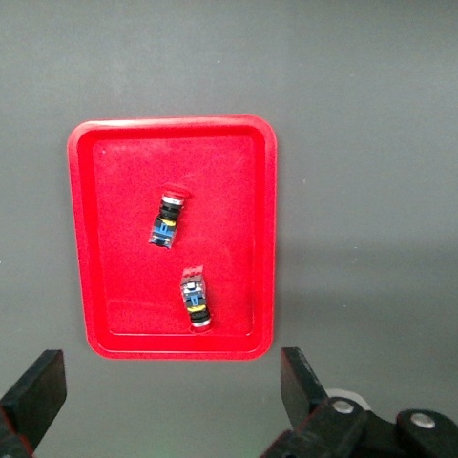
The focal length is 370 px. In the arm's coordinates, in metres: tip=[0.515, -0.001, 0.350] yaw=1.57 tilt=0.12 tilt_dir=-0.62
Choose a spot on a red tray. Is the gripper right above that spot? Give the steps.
Red tray: pixel (217, 157)
Going straight down, the gripper lands at: (208, 230)
Offset right in the picture ≈ 0.013 m
Offset up in the picture ≈ 0.098 m
Picture right, in the arm's axes = (cos(yaw), sin(yaw)) = (cos(1.57), sin(1.57)) = (0.001, 1.000)
Picture up, in the arm's axes = (-sin(yaw), cos(yaw)) = (-1.000, 0.001)
Move = offset right × picture right + offset up × picture up = 0.013 × (0.001, 1.000) + 0.098 × (-1.000, 0.001) = (-0.098, 0.013) m
New position = tip + move = (0.515, -0.001) + (-0.098, 0.013) = (0.417, 0.012) m
Length of the move = √((-0.098)² + 0.013²) = 0.099 m
Lined up (within 0.02 m)? 0.099 ≥ 0.02, so no
